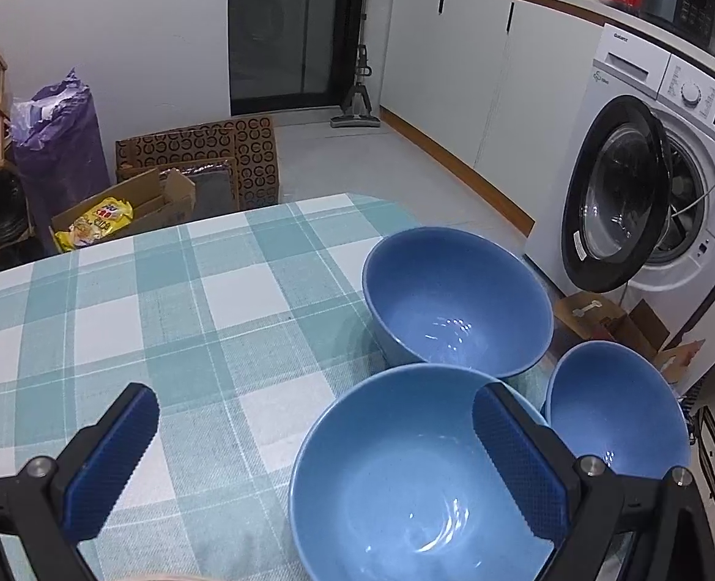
Operator: Distance of the surface at (x=463, y=98) from the lens?
Robot: About 54.1 inches
Operator: Tell me the distance from the viewpoint to the counter located at (x=87, y=335).
Robot: About 11.9 inches
Operator: For the surface at (x=375, y=95) and the surface at (x=216, y=372), which is farther from the camera?
Robot: The surface at (x=375, y=95)
Operator: How far is the counter located at (x=87, y=335) located from the surface at (x=175, y=151)?
Robot: About 32.1 inches
